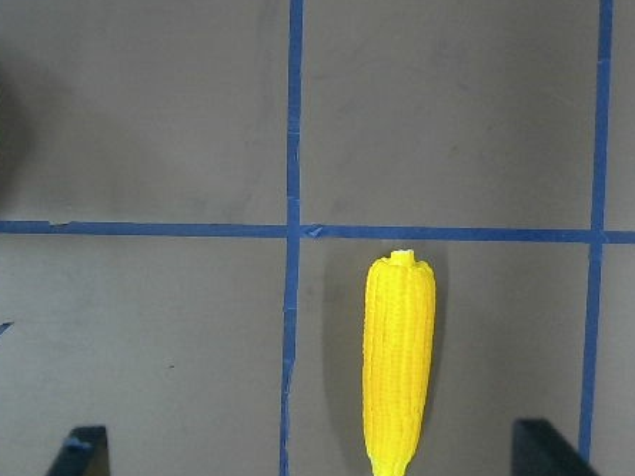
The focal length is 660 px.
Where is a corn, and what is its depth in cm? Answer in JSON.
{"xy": [401, 282], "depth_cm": 47.2}
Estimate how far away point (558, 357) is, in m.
0.517
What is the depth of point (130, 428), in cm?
52.3
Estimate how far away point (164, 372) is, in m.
0.520
